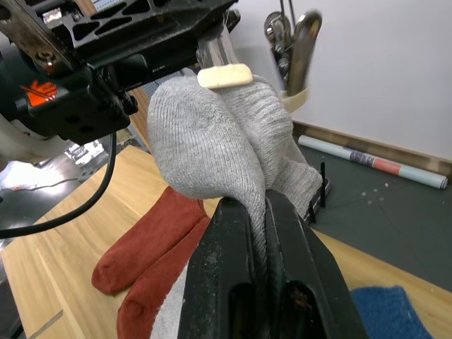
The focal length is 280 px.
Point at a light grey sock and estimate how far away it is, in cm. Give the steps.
Pixel: (255, 105)
Endpoints: (244, 85), (306, 207)
Size in pixels = sqrt((306 - 244)^2 + (207 - 85)^2) = 137 px
True size: about 5.7 cm
Depth = focal length * true size / size in pixels = 280 * 5.7 / 137 = 11.6 cm
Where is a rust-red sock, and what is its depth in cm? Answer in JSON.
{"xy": [174, 215], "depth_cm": 38.9}
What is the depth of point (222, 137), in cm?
9.1
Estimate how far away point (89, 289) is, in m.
0.36
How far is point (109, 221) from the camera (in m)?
0.44
